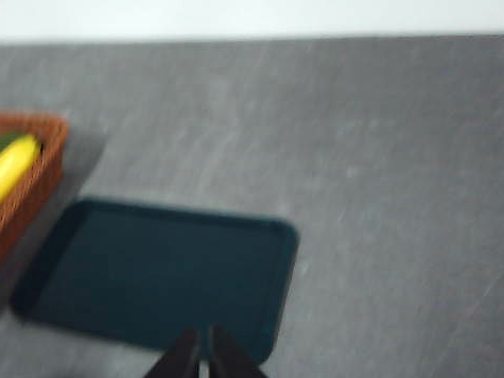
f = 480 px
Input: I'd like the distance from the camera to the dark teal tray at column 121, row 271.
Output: 0.485 m
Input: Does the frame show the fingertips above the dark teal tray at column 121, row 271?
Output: no
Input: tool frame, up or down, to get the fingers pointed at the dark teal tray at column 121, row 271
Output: down
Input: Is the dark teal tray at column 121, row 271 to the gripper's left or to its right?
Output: left
